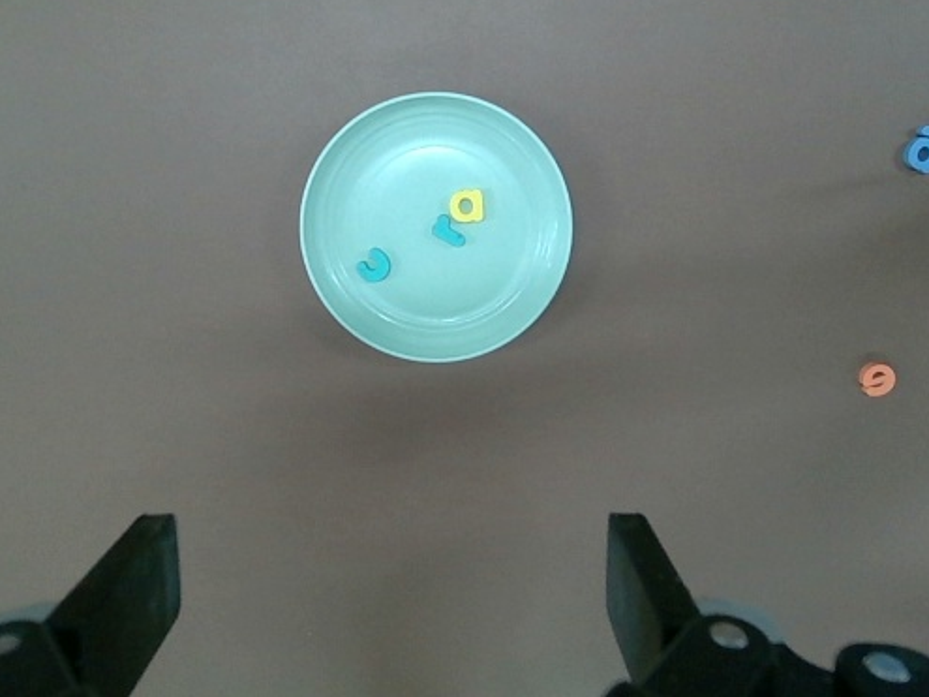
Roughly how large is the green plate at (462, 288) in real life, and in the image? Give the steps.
Actual size: about 19.6 cm
Edges: (301, 227), (571, 227)
Size in the image = 571 - 301 = 270 px
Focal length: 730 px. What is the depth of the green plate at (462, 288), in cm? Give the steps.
Depth = focal length * actual size / size in the image = 730 * 19.6 / 270 = 53.0 cm
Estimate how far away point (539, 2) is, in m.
0.528
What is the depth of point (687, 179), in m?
0.548
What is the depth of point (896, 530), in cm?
59.2
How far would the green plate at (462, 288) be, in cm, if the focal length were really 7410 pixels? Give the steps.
Depth = focal length * actual size / size in the image = 7410 * 19.6 / 270 = 537.9 cm
